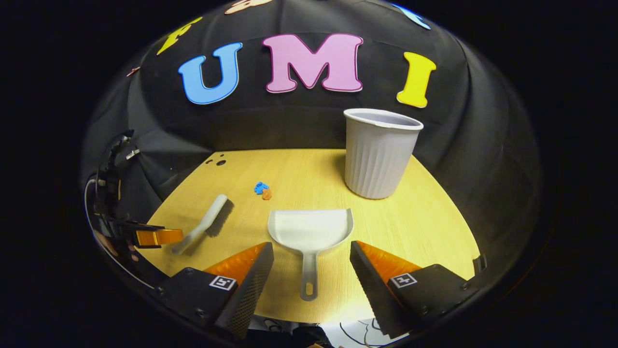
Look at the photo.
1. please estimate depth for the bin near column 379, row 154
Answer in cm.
The camera is 35.2 cm from the bin near column 379, row 154.
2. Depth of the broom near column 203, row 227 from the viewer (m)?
0.312 m.
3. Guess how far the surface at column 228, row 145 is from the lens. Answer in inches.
Its depth is about 28.2 in.
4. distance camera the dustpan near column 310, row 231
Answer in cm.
36.6 cm, roughly.
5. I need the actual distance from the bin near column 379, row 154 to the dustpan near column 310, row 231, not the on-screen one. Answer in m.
Somewhere around 0.275 m.
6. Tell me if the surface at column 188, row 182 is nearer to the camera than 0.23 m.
no
